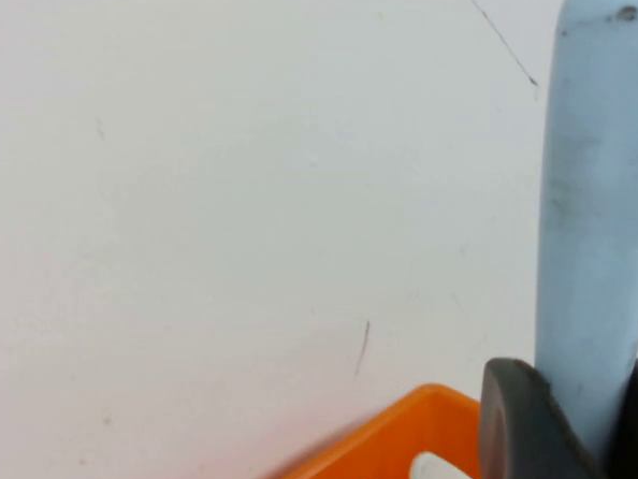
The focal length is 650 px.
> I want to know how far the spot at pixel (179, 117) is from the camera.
Its depth is about 9.1 inches.
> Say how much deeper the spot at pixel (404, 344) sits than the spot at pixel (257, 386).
By about 2.2 inches.
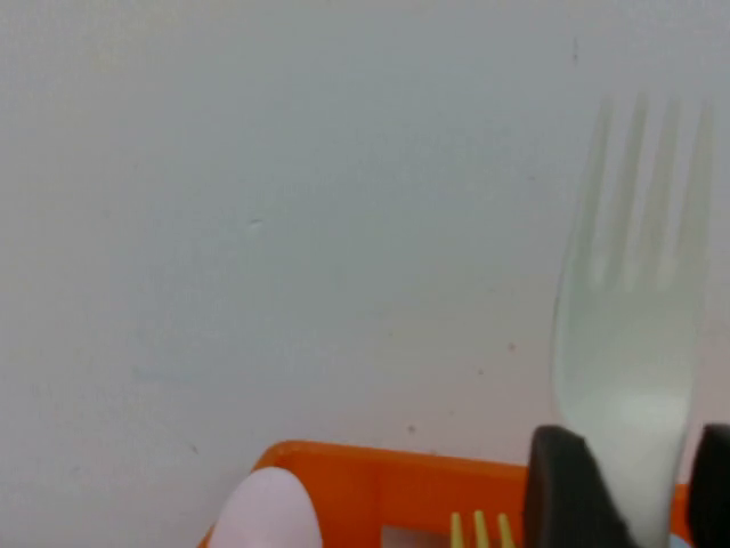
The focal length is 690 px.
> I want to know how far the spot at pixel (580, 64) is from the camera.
Its depth is about 9.3 inches.
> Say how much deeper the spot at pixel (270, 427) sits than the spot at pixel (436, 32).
By about 2.6 inches.
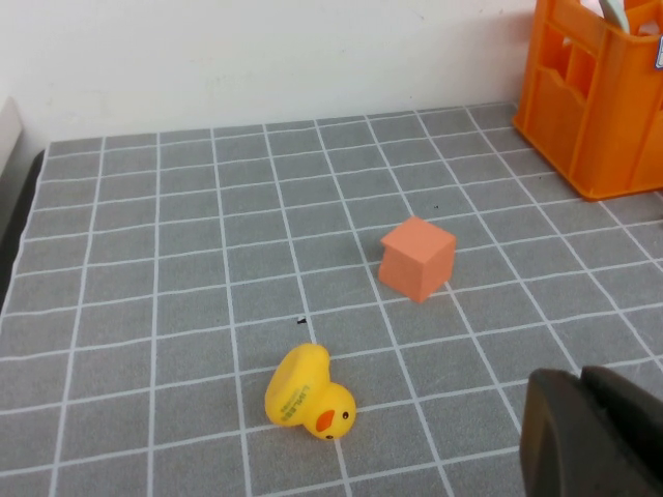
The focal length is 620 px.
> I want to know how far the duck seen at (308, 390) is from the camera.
Its depth is about 12.7 inches.
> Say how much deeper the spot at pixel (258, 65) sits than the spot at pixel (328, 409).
By about 10.2 inches.
